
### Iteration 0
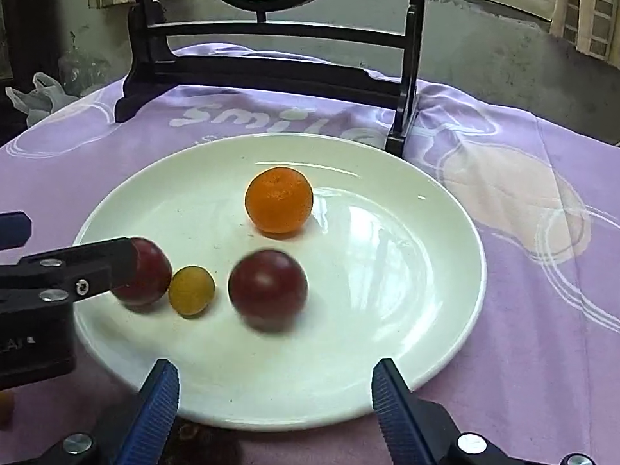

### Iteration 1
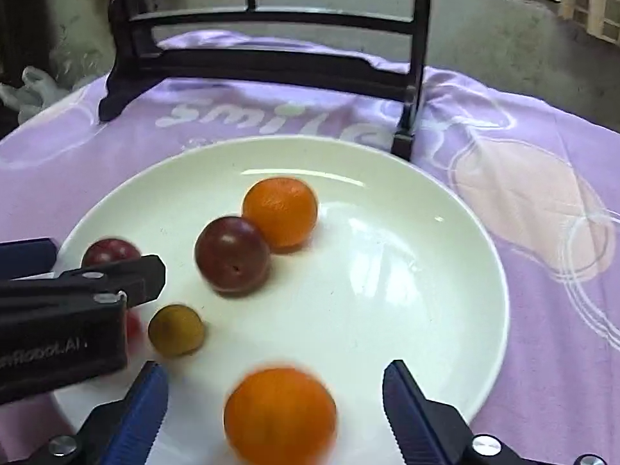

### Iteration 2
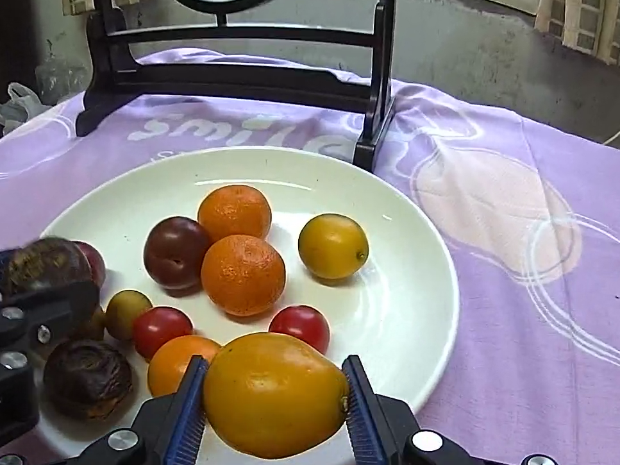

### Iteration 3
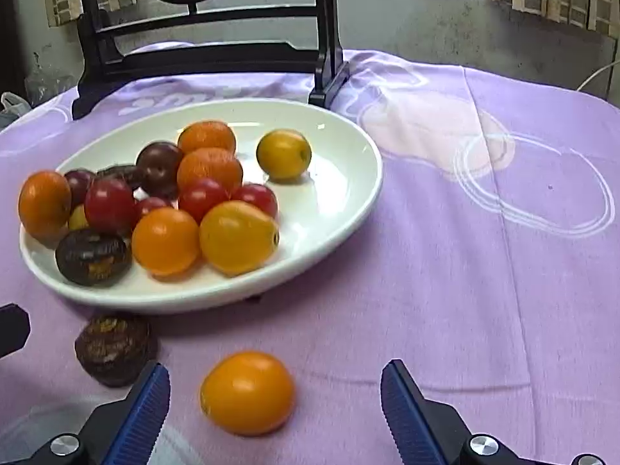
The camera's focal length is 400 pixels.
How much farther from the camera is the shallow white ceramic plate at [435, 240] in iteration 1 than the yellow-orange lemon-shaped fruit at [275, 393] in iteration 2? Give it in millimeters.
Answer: 132
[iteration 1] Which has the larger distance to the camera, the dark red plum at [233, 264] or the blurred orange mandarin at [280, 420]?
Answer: dark red plum
